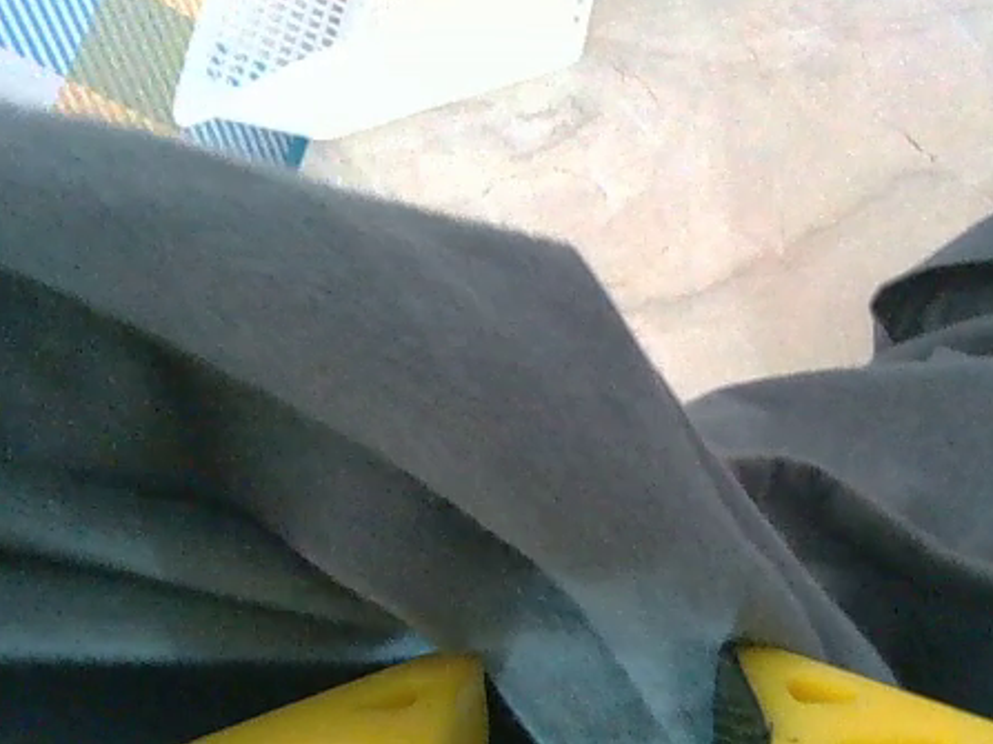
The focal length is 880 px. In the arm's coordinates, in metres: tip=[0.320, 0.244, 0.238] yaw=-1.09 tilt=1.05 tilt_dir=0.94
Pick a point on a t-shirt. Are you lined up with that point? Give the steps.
T-shirt: pixel (620, 649)
Spot straight below the gripper: (601, 694)
Offset right in the image ≈ 0.006 m
Offset up in the image ≈ 0.003 m
Image right, in the arm's axes = (cos(yaw), sin(yaw)) = (cos(-1.09), sin(-1.09)) = (0.462, -0.887)
Image up, in the arm's axes = (-sin(yaw), cos(yaw)) = (0.887, 0.462)
Move = offset right × image right + offset up × image up = 0.006 × (0.462, -0.887) + 0.003 × (0.887, 0.462) = (0.005, -0.004) m
New position = tip + move = (0.320, 0.244) + (0.005, -0.004) = (0.325, 0.240) m
Length of the move = √(0.005² + (-0.004)²) = 0.006 m
Lined up (within 0.02 m)? 0.006 < 0.02, so yes
